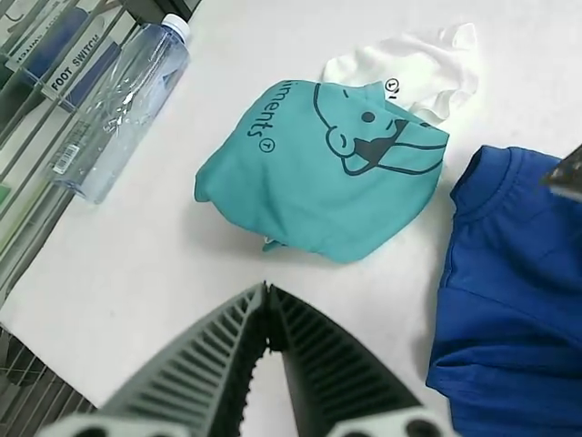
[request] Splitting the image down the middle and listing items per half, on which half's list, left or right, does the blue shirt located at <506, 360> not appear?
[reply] left
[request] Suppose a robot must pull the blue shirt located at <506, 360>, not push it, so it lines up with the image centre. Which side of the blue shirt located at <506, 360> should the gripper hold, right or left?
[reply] left
